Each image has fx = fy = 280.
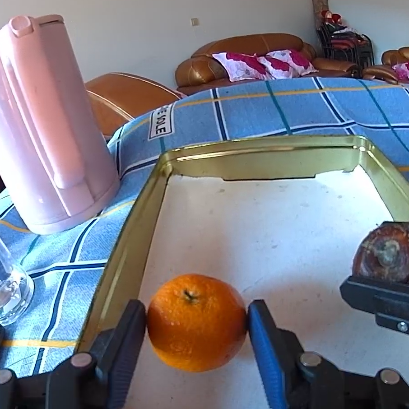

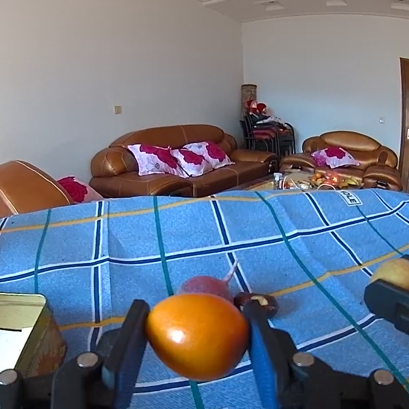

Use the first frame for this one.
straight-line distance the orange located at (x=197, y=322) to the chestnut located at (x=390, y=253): 94 millimeters
